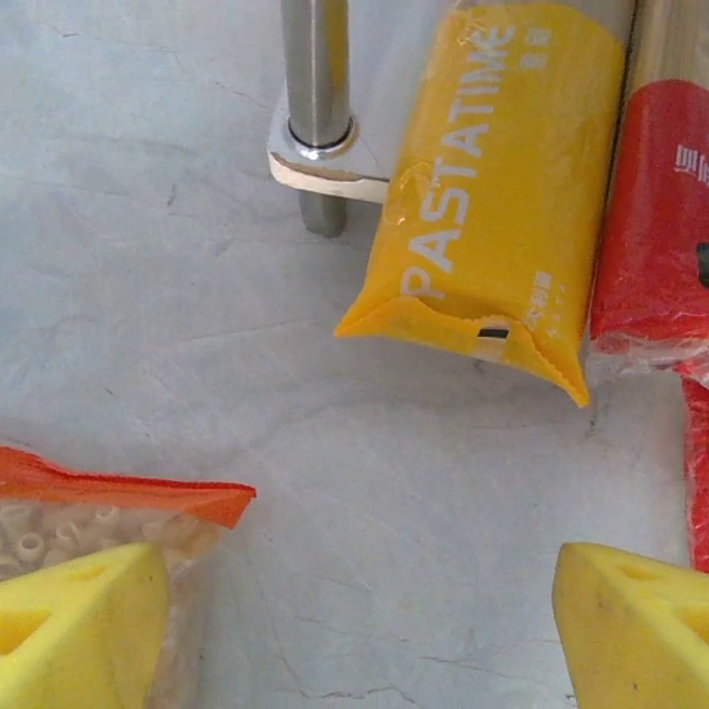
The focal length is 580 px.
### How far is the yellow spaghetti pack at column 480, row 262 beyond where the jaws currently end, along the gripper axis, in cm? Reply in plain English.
The remaining forward travel before the fingers are even with the yellow spaghetti pack at column 480, row 262 is 10.9 centimetres.

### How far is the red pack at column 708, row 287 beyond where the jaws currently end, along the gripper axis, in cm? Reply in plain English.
The remaining forward travel before the fingers are even with the red pack at column 708, row 287 is 10.2 centimetres.

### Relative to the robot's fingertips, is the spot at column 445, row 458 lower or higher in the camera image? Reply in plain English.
In the camera image, the spot at column 445, row 458 appears higher than the robot's fingertips.

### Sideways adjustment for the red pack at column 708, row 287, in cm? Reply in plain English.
The left/right gap between the gripper fingers and the red pack at column 708, row 287 measures 10.9 centimetres to the right.

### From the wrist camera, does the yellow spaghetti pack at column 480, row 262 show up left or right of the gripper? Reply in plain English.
The side of the gripper that the yellow spaghetti pack at column 480, row 262 is on is the right.

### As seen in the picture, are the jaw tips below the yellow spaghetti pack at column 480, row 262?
Yes.

